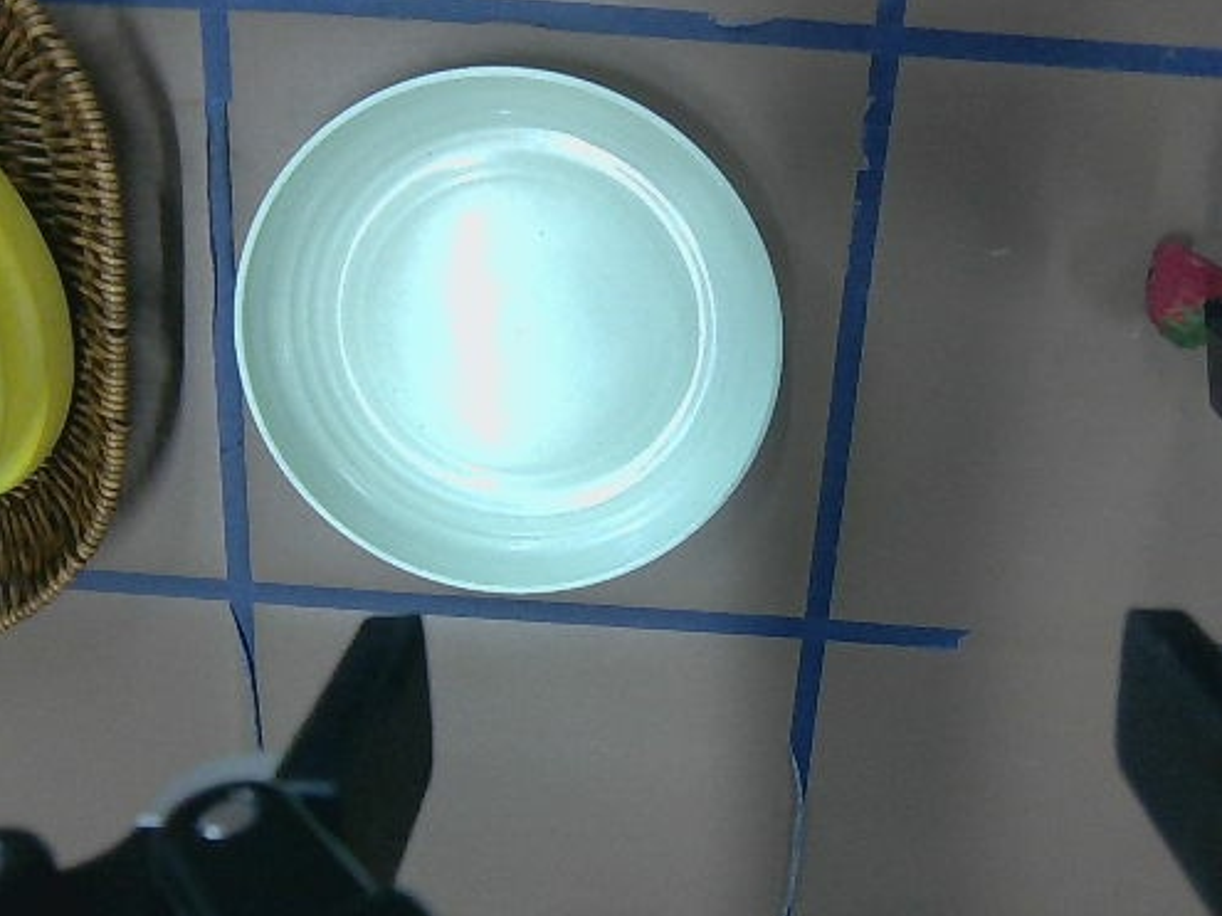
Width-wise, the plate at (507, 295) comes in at 7.7 inches.
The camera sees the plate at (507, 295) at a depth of 16.8 inches.
